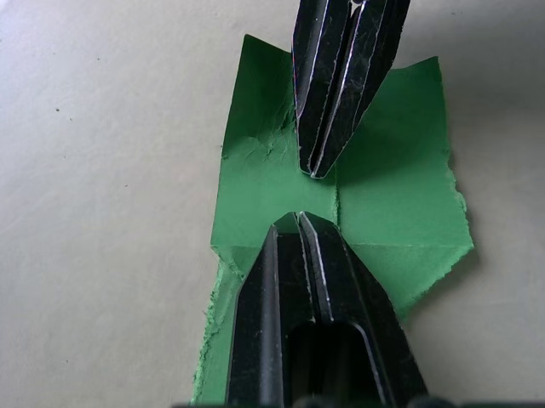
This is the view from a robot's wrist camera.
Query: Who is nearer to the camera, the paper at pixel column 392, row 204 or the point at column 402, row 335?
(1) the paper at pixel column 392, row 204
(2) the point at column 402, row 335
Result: (2) the point at column 402, row 335
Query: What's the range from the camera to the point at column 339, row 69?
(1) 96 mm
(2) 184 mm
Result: (1) 96 mm
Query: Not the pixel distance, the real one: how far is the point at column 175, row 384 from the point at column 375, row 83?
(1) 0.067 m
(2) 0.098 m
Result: (2) 0.098 m
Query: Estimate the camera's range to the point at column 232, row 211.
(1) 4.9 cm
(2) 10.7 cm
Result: (2) 10.7 cm
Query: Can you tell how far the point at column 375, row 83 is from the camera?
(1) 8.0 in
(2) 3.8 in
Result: (2) 3.8 in
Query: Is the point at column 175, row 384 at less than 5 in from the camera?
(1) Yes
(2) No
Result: (1) Yes
